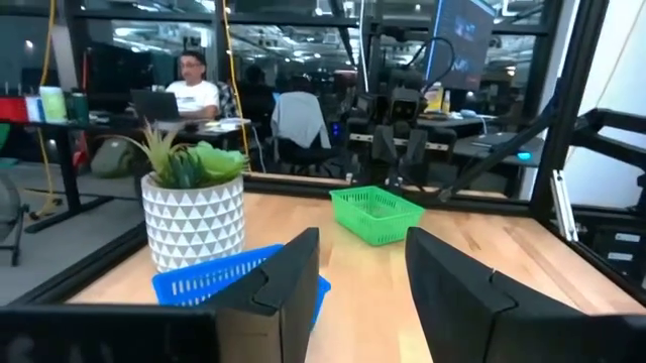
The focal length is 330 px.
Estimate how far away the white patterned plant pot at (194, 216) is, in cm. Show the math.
Actual size ~ 12.2 cm
Edge pixels: (146, 223), (243, 218)
Size in the image = sqrt((243 - 146)**2 + (223 - 218)**2) = 97 px
Depth = focal length * actual size / size in the image = 330 * 12.2 / 97 = 41.5 cm
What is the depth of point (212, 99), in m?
2.470
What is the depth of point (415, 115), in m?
0.573
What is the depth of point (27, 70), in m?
3.458
